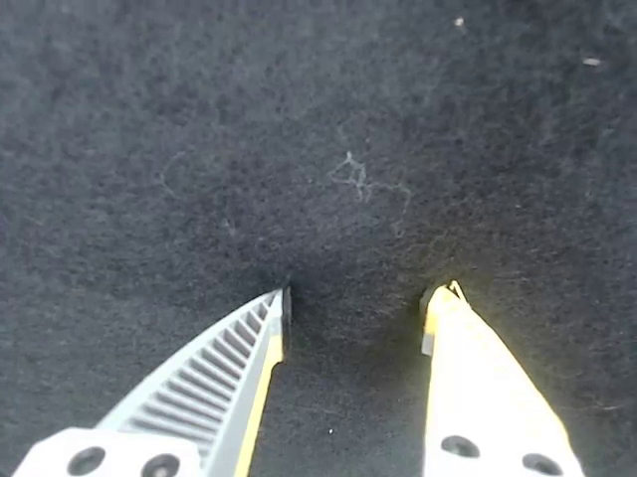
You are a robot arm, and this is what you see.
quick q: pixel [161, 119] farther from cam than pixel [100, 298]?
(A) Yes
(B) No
B

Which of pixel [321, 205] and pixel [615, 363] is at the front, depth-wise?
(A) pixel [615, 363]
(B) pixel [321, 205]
B

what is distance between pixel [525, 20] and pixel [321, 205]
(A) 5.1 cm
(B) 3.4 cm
A

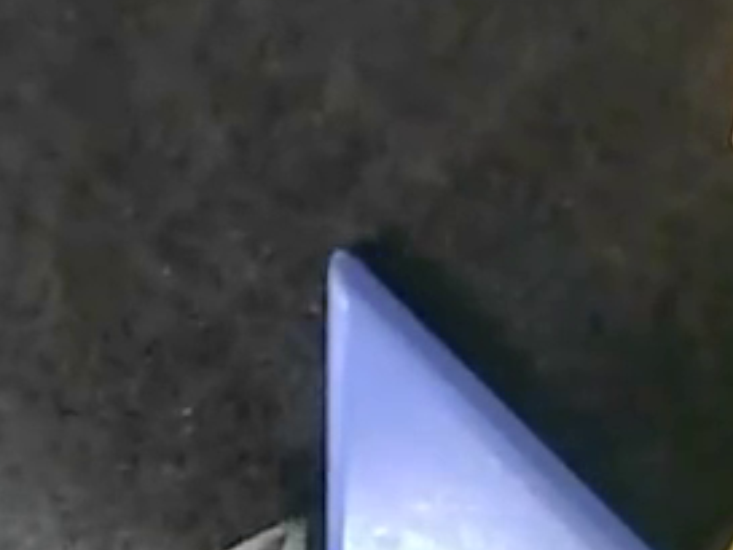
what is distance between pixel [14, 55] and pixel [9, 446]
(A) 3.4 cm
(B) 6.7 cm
A

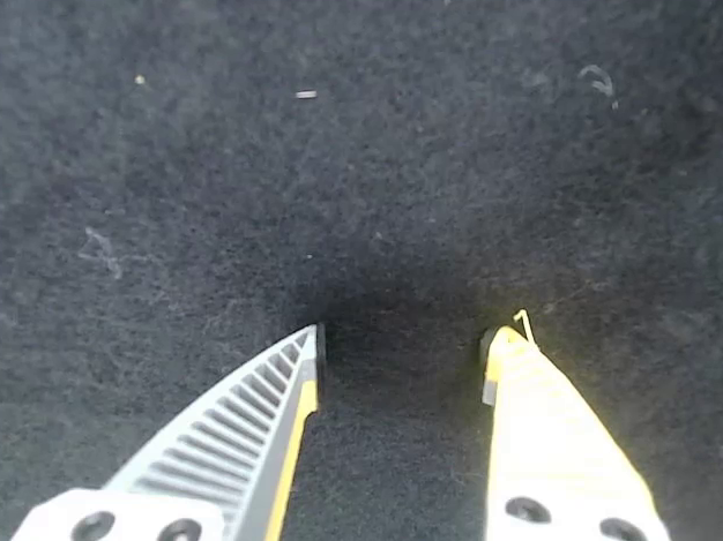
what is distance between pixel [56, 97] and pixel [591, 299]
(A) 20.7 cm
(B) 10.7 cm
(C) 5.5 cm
B

